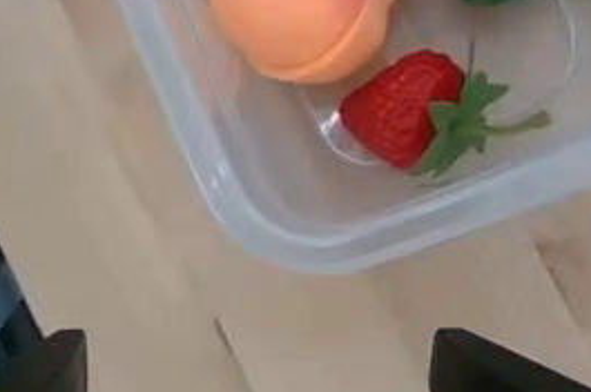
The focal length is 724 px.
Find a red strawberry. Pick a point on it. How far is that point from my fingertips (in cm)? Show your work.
Where the fingertips would meet: at (273, 356), depth ≈ 10.9 cm
Red strawberry: at (408, 110), depth ≈ 18.7 cm
Forward = object depth - fingertip depth = 18.7 - 10.9 = 7.8 cm
Right of the fingertips ≈ 4.3 cm
Down from the fingertips ≈ -5.1 cm
Distance = √(forward² + right² + down²) = √(7.8² + 4.3² + (-5.1)²) = 10.3 cm
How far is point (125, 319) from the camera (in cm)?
23.6
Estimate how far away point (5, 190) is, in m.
0.247
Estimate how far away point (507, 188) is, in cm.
12.8
